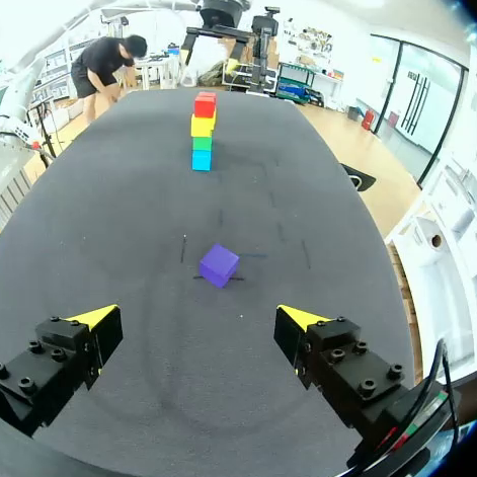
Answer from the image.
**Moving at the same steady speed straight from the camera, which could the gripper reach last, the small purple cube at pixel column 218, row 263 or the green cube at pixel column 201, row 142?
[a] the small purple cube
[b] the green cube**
b

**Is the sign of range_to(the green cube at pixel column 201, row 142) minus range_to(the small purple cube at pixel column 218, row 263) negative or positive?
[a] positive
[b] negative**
a

